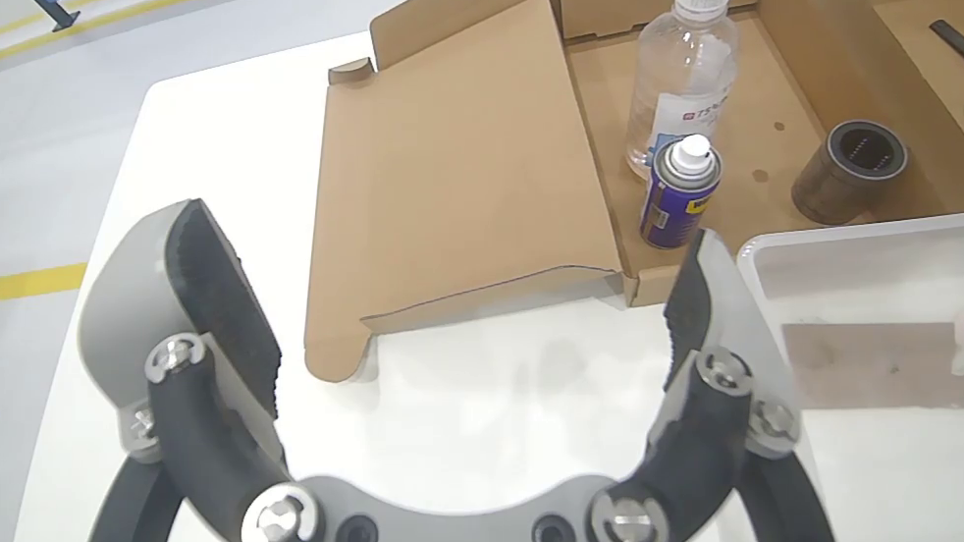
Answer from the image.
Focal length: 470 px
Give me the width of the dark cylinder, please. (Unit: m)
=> 0.053
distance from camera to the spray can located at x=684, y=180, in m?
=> 0.301
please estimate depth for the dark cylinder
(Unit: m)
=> 0.328
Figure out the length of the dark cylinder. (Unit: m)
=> 0.081
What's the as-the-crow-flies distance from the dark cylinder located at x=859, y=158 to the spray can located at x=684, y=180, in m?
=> 0.149
